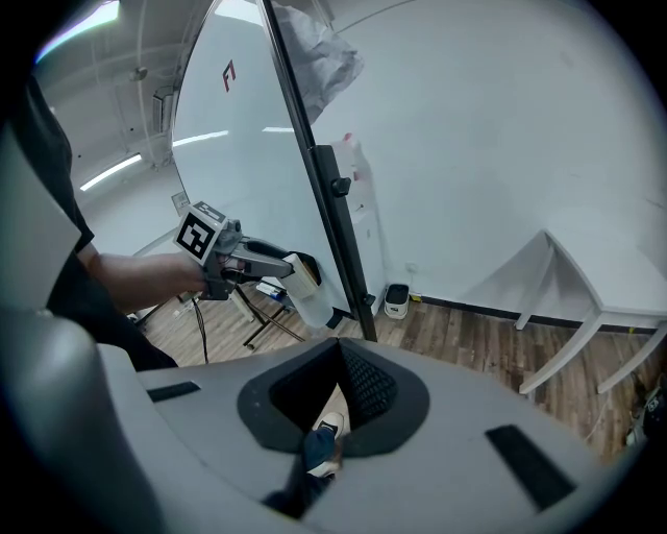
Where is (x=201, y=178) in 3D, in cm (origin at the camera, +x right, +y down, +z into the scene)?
(-55.3, -34.5, 48.0)

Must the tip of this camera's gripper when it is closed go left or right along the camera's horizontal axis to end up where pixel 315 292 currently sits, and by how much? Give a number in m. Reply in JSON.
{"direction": "left", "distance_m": 0.036}

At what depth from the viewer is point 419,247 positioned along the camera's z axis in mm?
1080

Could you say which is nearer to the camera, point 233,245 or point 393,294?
point 233,245

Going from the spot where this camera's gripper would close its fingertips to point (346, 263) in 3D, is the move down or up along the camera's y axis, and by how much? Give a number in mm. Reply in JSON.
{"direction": "up", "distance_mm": 53}

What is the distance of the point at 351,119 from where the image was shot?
2.686 feet

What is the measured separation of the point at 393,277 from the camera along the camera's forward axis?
1.363 m

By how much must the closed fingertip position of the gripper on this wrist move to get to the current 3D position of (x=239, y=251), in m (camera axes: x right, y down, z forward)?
(-0.152, -0.071, 0.125)

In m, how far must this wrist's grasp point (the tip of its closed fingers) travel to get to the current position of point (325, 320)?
0.262

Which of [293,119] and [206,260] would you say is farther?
[206,260]

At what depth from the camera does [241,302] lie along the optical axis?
1606 mm

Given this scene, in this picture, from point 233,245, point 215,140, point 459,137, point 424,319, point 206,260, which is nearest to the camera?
point 206,260

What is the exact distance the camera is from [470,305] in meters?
1.025

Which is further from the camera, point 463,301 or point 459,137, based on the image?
point 463,301

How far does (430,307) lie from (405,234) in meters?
0.692

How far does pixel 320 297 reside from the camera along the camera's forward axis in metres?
0.326

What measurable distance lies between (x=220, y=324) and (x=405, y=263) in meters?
2.351

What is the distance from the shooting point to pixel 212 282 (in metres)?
0.226

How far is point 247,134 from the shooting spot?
0.224m

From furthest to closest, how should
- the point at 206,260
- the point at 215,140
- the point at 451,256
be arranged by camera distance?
the point at 451,256, the point at 215,140, the point at 206,260

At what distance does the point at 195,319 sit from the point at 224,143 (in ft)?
9.517

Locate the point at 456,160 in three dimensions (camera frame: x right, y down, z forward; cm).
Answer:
(66.2, -56.9, 64.9)

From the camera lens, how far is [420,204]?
920mm

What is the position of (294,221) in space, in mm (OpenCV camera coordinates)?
(-81, -79, 289)

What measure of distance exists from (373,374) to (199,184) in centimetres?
88.0

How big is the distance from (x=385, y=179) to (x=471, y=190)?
0.540m

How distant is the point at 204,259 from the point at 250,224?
0.774ft
